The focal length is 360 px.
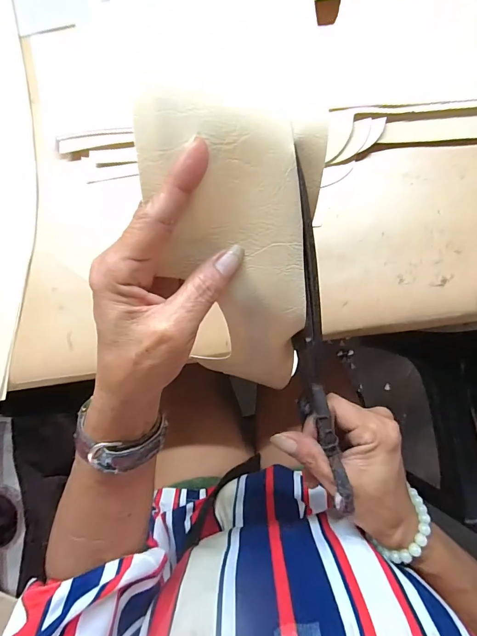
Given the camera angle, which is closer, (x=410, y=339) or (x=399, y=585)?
(x=399, y=585)

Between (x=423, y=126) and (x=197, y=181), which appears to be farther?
(x=423, y=126)

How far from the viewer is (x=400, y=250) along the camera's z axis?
1.018 feet

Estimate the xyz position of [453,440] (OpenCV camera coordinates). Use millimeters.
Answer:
(392, 223, 662)

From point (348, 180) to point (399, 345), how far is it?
0.499 m

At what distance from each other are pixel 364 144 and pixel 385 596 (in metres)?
0.328

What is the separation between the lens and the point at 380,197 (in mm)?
319

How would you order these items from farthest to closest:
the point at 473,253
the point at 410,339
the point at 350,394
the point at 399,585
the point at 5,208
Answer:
the point at 350,394
the point at 410,339
the point at 5,208
the point at 473,253
the point at 399,585

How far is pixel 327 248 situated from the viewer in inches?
12.50

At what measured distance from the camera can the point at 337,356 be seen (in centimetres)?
110.1

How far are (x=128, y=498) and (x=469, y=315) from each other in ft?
0.988

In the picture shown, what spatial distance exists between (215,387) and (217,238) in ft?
1.084

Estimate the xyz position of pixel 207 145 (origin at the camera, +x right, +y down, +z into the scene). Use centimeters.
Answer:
(-1.3, -7.6, 15.9)

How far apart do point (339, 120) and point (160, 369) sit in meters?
0.260

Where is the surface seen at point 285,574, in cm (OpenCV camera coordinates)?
(3.0, 16.6, 23.5)

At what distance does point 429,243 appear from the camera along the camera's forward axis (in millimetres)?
307

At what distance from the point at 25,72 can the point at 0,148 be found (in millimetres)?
84

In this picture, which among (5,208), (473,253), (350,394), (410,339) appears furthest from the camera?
(350,394)

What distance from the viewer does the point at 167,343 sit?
0.171 meters

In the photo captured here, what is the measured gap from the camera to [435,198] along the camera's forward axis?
1.022 ft

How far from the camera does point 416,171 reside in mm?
317

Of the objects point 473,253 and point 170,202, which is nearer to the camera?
point 170,202

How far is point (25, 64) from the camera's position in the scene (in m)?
0.363
